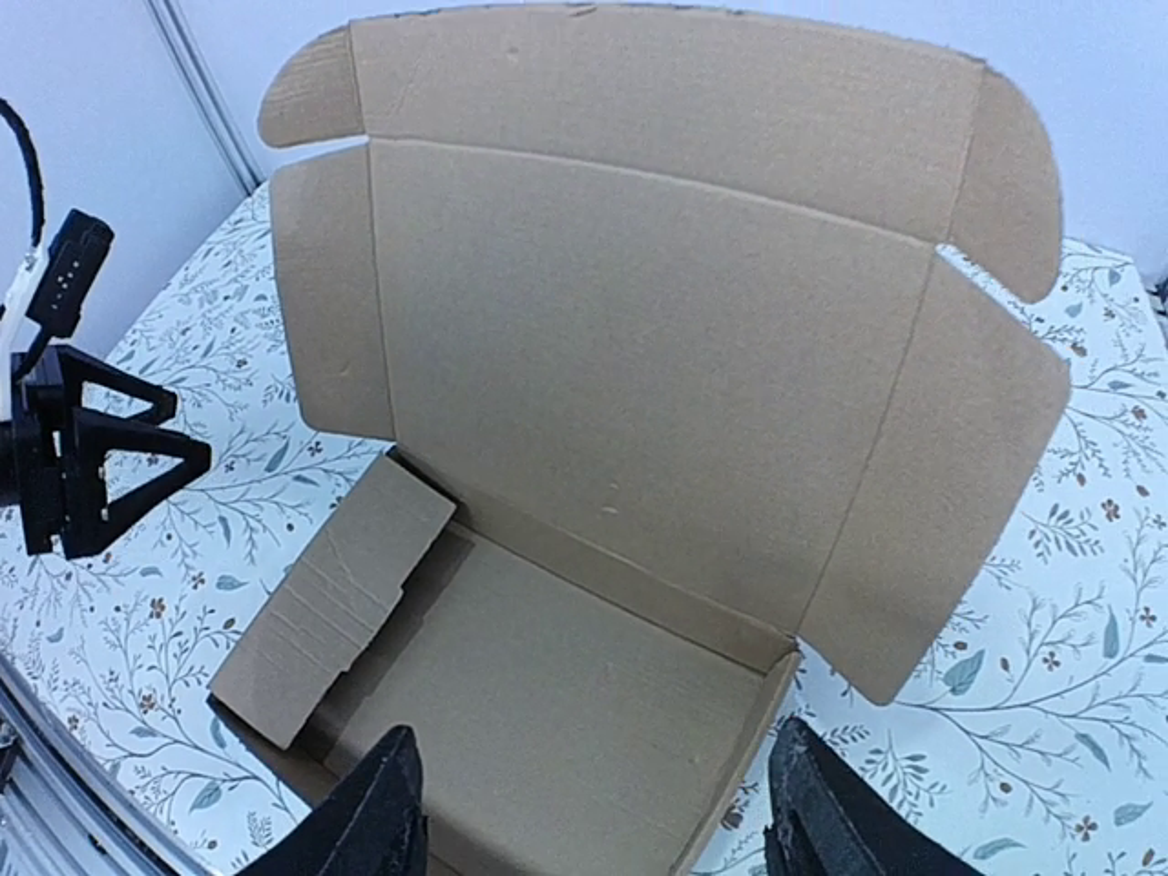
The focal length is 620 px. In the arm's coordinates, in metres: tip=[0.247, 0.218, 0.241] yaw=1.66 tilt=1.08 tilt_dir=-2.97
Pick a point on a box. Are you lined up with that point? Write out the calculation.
Box: pixel (617, 265)
Going straight down, the gripper lands at: (668, 805)
Error right in the picture ≈ 0.007 m, after correcting for the viewing angle (in raw pixels, the point is left of the landing spot)
Error up in the picture ≈ 0.170 m
Picture right, in the arm's axes = (cos(yaw), sin(yaw)) = (cos(1.66), sin(1.66)) = (-0.089, 0.996)
Picture up, in the arm's axes = (-sin(yaw), cos(yaw)) = (-0.996, -0.089)
Move = error right × picture right + error up × picture up = 0.007 × (-0.089, 0.996) + 0.170 × (-0.996, -0.089) = (-0.170, -0.008) m
Target = tip + move = (0.247, 0.218) + (-0.170, -0.008) = (0.077, 0.210) m
Distance to move = √((-0.170)² + (-0.008)²) = 0.170 m
Lined up (within 0.02 m)? 0.170 ≥ 0.02, so no
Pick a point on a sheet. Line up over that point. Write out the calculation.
Sheet: pixel (1019, 749)
Going straight down, the gripper lands at: (668, 805)
Error right in the picture ≈ 0.197 m
Error up in the picture ≈ -0.005 m, after correcting for the viewing angle (in raw pixels, the point is above the landing spot)
Picture right, in the arm's axes = (cos(yaw), sin(yaw)) = (cos(1.66), sin(1.66)) = (-0.089, 0.996)
Picture up, in the arm's axes = (-sin(yaw), cos(yaw)) = (-0.996, -0.089)
Move = error right × picture right + error up × picture up = 0.197 × (-0.089, 0.996) + (-0.005) × (-0.996, -0.089) = (-0.013, 0.197) m
Target = tip + move = (0.247, 0.218) + (-0.013, 0.197) = (0.234, 0.415) m
Distance to move = √((-0.013)² + 0.197²) = 0.197 m
Lined up before moving (within 0.02 m)? 0.197 ≥ 0.02, so no
